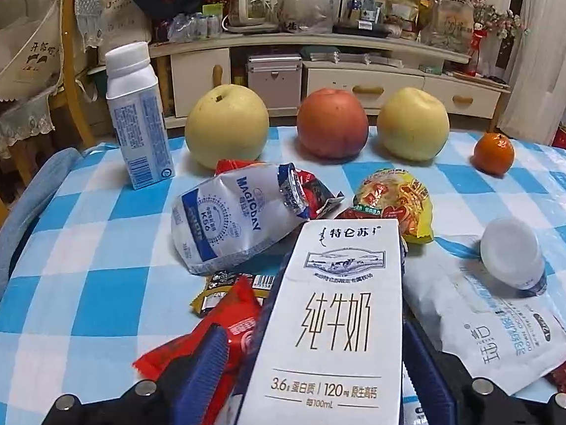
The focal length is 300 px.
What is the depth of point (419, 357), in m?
0.091
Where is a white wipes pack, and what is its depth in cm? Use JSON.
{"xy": [492, 321], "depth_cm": 13.4}
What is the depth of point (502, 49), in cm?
130.4
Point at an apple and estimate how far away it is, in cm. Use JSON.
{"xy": [333, 123], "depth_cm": 26.6}
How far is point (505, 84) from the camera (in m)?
1.299
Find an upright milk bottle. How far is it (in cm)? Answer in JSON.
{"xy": [138, 118], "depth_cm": 21.1}
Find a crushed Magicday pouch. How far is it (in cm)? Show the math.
Location: (235, 222)
Opposite edges: (221, 174), (250, 257)
Size in the image = √((250 - 221)² + (257 - 174)²) = 88 px
Actual size ≈ 5.5 cm
Depth = focal length · actual size / size in the image = 300 · 5.5 / 88 = 18.8 cm
